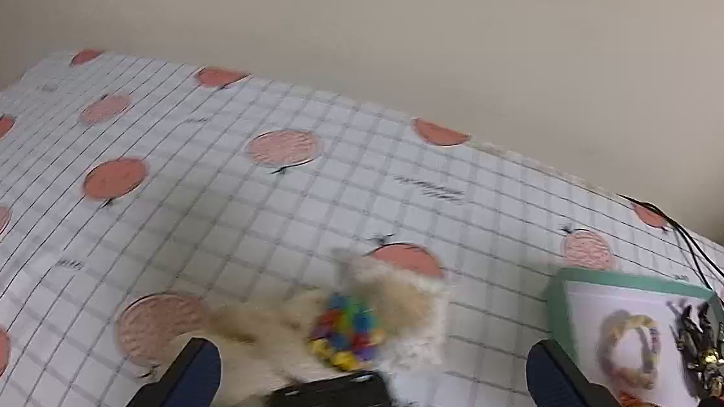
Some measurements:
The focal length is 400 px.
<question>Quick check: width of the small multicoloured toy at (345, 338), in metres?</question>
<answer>I'd estimate 0.039 m.</answer>
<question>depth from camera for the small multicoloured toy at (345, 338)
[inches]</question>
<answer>Maybe 8.8 in.</answer>
